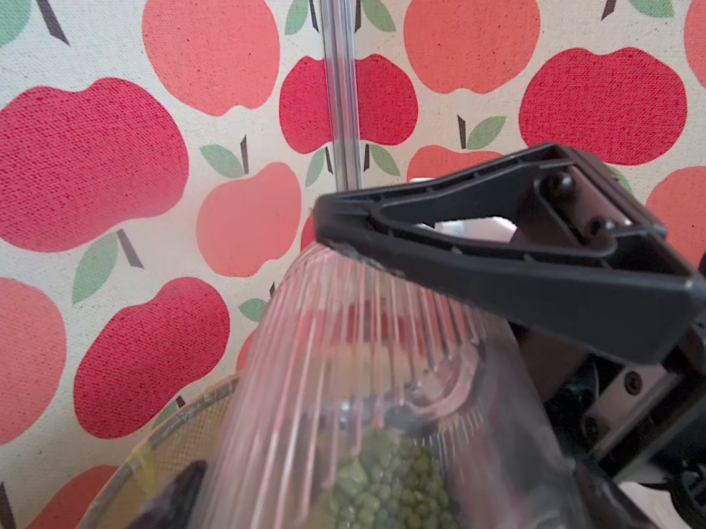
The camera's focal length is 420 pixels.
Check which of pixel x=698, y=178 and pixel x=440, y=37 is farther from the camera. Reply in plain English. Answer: Comparing how far pixel x=698, y=178 and pixel x=440, y=37 are from the camera, the farther is pixel x=440, y=37.
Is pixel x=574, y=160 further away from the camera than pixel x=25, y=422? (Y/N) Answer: N
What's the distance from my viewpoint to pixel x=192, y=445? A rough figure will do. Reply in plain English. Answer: Pixel x=192, y=445 appears at a camera distance of 278 mm.
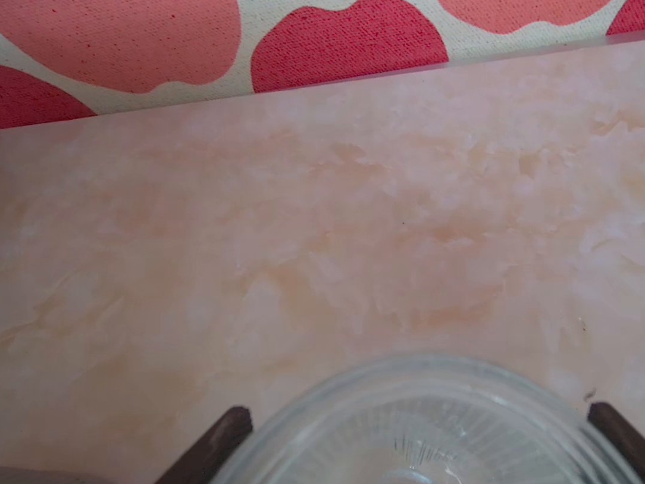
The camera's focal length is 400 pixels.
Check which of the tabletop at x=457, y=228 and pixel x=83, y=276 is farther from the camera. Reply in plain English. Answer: Comparing how far the tabletop at x=457, y=228 and pixel x=83, y=276 are from the camera, the farther is pixel x=83, y=276.
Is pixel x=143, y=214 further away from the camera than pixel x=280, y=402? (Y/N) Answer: Y
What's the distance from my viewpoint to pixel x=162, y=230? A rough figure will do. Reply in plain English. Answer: Pixel x=162, y=230 appears at a camera distance of 318 mm.
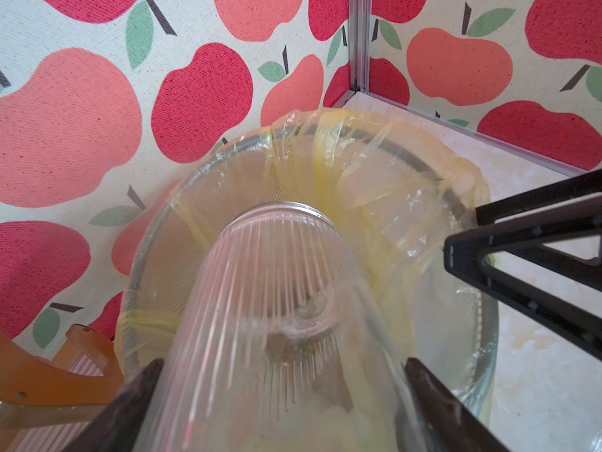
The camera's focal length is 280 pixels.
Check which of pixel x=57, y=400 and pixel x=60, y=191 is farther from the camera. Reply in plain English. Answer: Comparing how far pixel x=57, y=400 and pixel x=60, y=191 are from the camera, the farther is pixel x=60, y=191.
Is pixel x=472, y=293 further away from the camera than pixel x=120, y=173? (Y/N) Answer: N
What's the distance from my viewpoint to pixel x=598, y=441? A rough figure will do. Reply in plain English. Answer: Pixel x=598, y=441 appears at a camera distance of 324 mm.
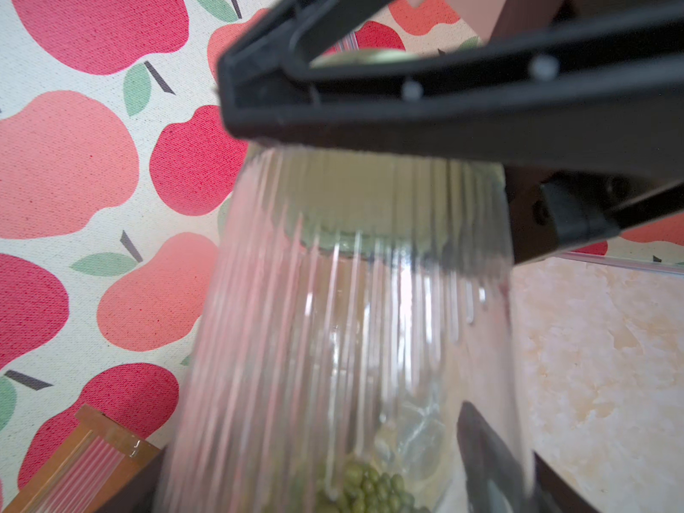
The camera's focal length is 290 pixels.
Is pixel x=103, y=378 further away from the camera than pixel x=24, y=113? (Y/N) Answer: Y
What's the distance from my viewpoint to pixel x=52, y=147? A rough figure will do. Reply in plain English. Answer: Pixel x=52, y=147 appears at a camera distance of 340 mm.
